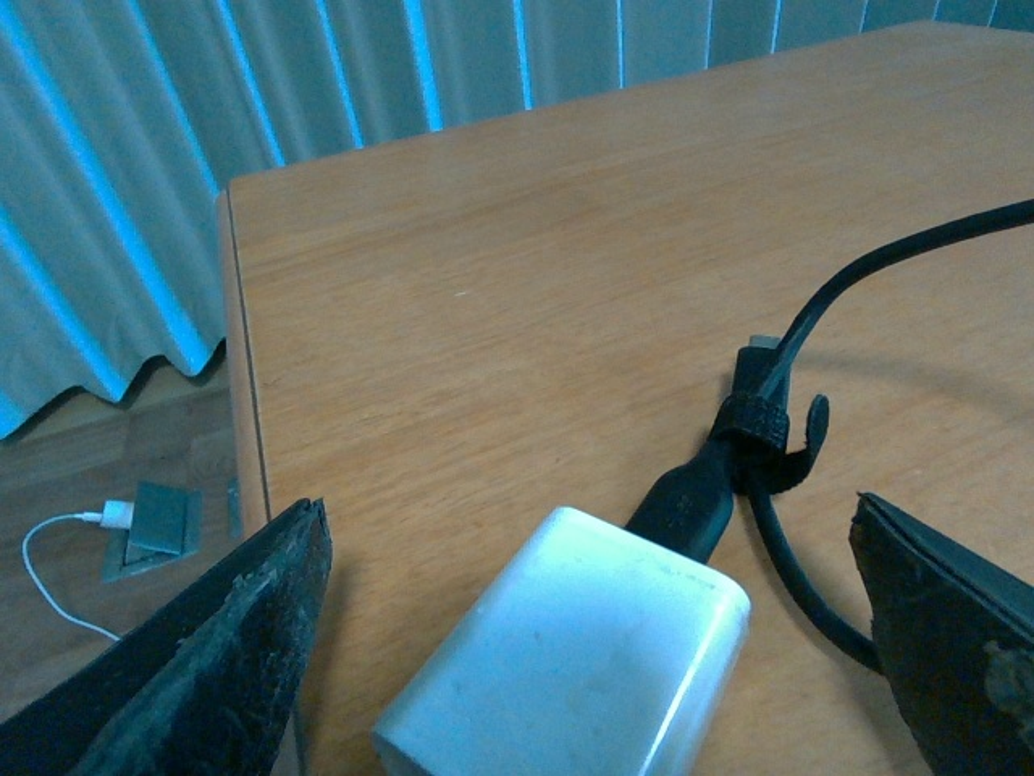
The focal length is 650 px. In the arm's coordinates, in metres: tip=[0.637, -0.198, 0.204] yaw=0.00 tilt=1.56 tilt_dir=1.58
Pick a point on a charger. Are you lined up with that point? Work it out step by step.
Charger: pixel (567, 657)
Where the gripper would land if it went straight down: (575, 557)
Offset right in the picture ~ -0.002 m
Offset up in the picture ~ -0.017 m
Picture right, in the arm's axes = (cos(yaw), sin(yaw)) = (cos(0.00), sin(0.00)) = (1.000, 0.000)
Picture up, in the arm's axes = (-sin(yaw), cos(yaw)) = (0.000, 1.000)
Move = offset right * picture right + offset up * picture up = -0.002 * (1.000, 0.000) + (-0.017) * (0.000, 1.000) = (-0.002, -0.017) m
Goal = tip + move = (0.637, -0.198) + (-0.002, -0.017) = (0.635, -0.215) m
Length of the move = sqrt((-0.002)**2 + (-0.017)**2) = 0.017 m
Lined up (within 0.02 m)? 0.017 < 0.02, so yes
